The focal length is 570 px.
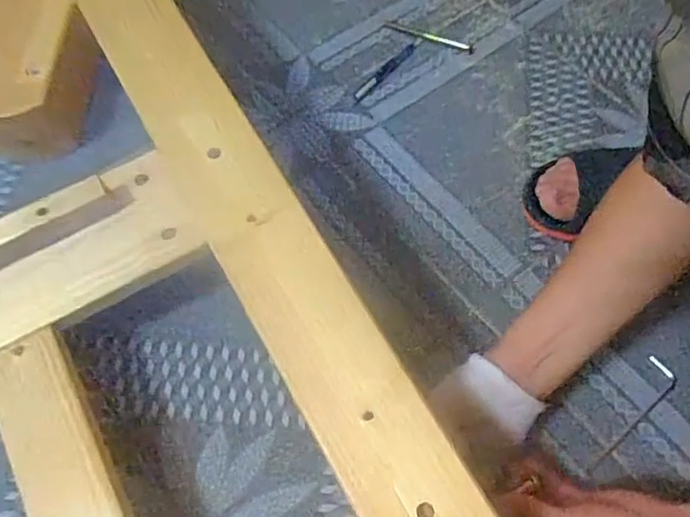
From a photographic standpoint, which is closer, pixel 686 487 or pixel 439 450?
pixel 439 450

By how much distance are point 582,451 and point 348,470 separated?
233 millimetres

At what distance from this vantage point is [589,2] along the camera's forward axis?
0.693m

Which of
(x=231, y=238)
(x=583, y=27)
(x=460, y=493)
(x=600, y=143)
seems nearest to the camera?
(x=460, y=493)

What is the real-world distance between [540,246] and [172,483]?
1.280 ft

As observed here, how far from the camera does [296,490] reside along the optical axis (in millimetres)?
467

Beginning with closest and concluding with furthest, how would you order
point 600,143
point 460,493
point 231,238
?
1. point 460,493
2. point 231,238
3. point 600,143

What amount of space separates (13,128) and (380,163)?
36.1 centimetres

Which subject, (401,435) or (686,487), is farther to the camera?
(686,487)

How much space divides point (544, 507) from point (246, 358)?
0.930 ft

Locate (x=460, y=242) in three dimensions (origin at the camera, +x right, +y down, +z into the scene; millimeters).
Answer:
(115, -16, 557)

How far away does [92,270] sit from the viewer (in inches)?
19.72

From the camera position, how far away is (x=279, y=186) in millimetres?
420

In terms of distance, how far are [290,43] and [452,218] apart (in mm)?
298

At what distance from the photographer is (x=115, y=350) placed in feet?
1.776

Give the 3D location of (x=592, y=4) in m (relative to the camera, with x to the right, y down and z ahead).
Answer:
(0.310, -0.318, 0.690)

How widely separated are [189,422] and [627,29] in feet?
2.119

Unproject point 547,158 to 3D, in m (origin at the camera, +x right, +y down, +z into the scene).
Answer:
(0.218, -0.108, 0.593)

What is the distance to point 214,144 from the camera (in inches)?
17.45

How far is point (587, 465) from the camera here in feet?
1.476

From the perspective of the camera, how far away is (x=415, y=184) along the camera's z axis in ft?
1.939

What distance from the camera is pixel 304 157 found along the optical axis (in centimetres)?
61.6

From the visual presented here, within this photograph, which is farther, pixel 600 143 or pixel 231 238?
pixel 600 143
